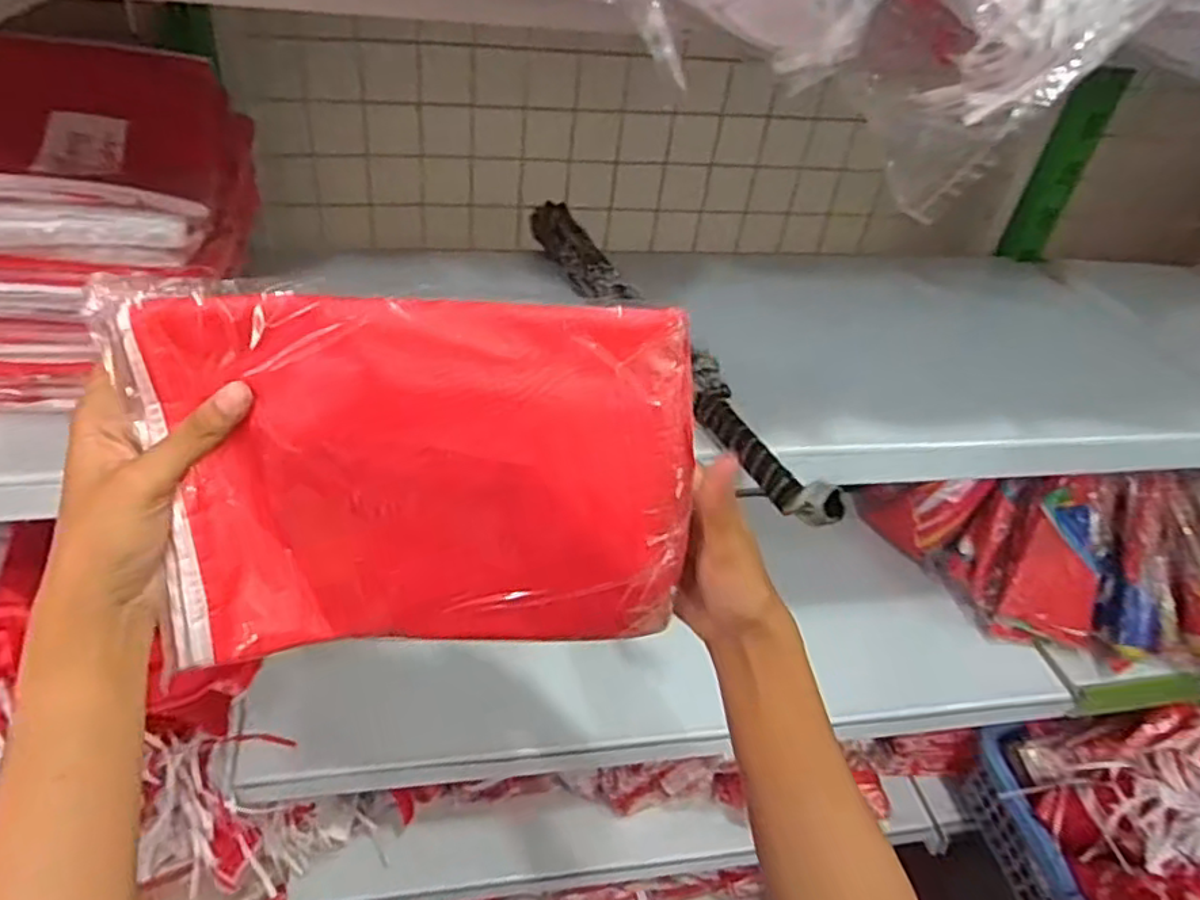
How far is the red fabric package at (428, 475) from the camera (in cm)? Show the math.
Edge pixels: (104, 362), (690, 336)
Real size ≈ 26.6 cm
Apparent size = √((690 - 104)² + (362 - 336)²) = 587 px
Focal length ≈ 760 px
Distance = focal length × real size / apparent size = 760 × 26.6 / 587 = 34.4 cm
